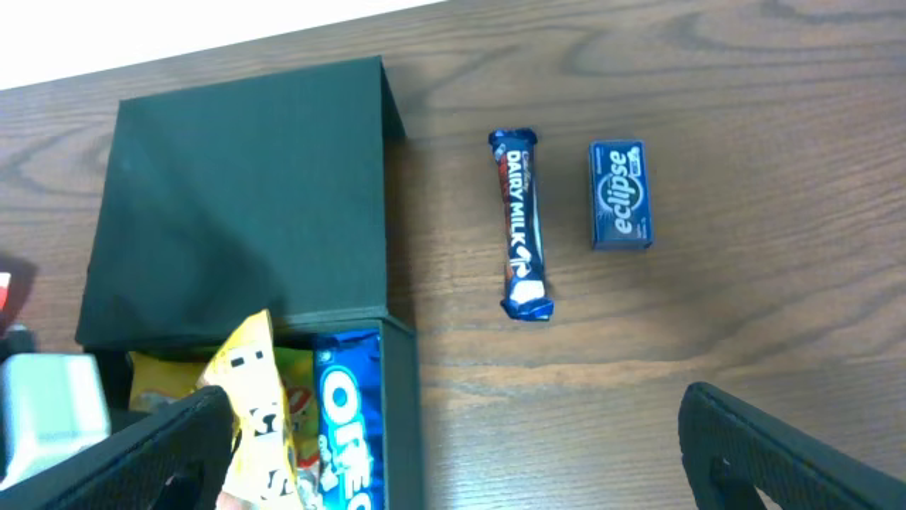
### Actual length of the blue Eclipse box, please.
7.9 cm

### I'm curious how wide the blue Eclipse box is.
3.9 cm

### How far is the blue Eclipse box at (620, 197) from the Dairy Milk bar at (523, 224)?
7.1 cm

